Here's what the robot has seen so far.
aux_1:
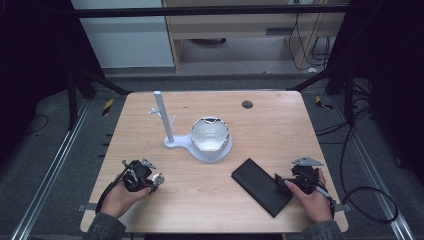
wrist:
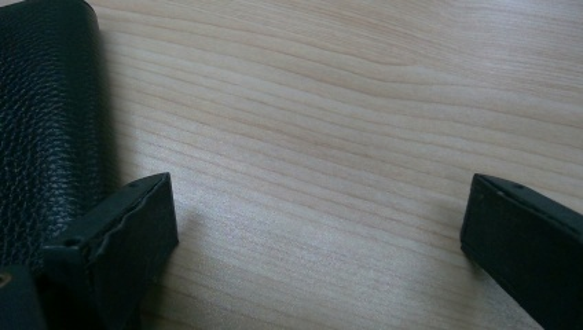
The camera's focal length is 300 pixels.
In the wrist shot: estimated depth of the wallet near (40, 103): 10.0 centimeters
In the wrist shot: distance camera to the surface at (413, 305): 8.6 centimeters
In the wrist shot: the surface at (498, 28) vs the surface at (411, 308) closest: the surface at (411, 308)
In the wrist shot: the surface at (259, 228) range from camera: 9.7 centimeters
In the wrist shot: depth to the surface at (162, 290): 8.9 centimeters
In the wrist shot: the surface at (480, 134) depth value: 11.2 centimeters
